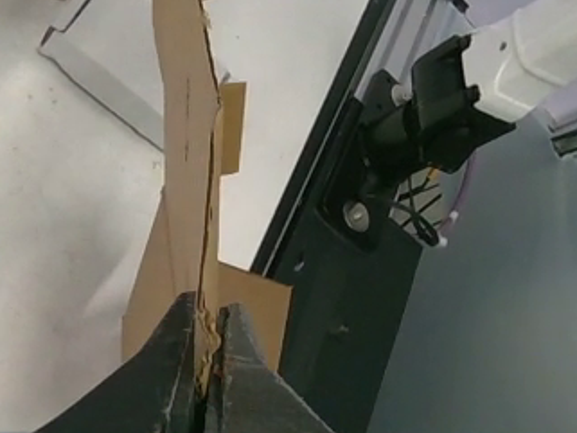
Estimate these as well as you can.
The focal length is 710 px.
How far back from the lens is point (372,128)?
Point (372,128) appears at a camera distance of 0.667 meters.
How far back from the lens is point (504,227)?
Point (504,227) appears at a camera distance of 0.794 meters.
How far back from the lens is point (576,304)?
Point (576,304) appears at a camera distance of 0.837 meters.
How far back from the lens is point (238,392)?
Point (238,392) appears at a camera distance of 0.092 meters.
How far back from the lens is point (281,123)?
Point (281,123) appears at a camera distance of 0.624 meters.
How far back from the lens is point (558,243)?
Point (558,243) appears at a camera distance of 0.856 meters.
